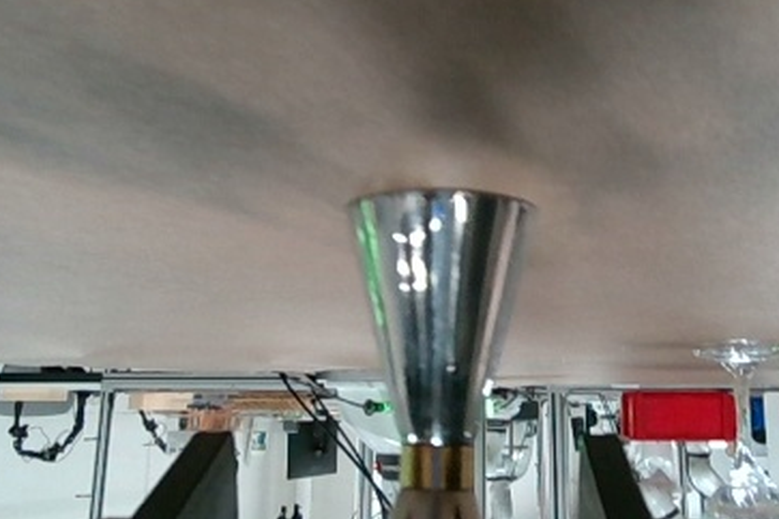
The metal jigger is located 2.0 inches from the end effector's fingertips.
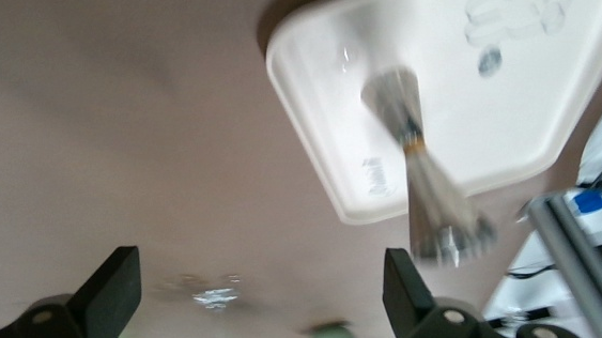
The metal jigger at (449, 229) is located 4.1 inches from the end effector's fingertips.
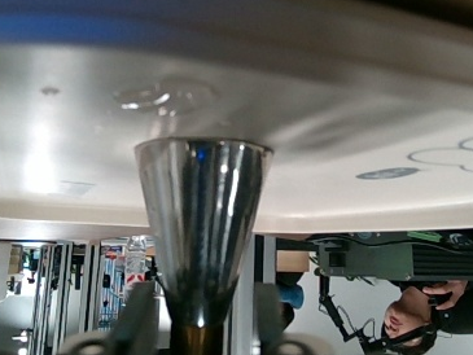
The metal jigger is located 2.5 inches from the end effector's fingertips.
